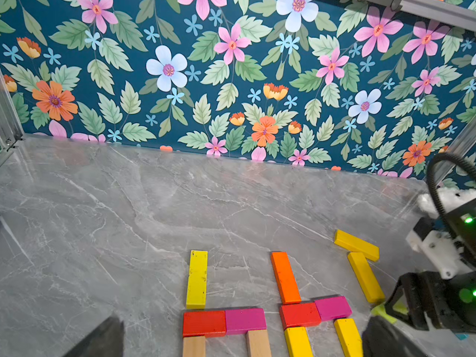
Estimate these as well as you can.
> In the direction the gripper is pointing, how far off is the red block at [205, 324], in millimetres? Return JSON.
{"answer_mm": 170}
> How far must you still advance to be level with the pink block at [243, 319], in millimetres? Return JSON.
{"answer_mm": 184}
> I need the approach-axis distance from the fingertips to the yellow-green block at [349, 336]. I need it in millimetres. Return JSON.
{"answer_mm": 183}
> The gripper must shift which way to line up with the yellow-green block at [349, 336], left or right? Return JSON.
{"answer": "right"}
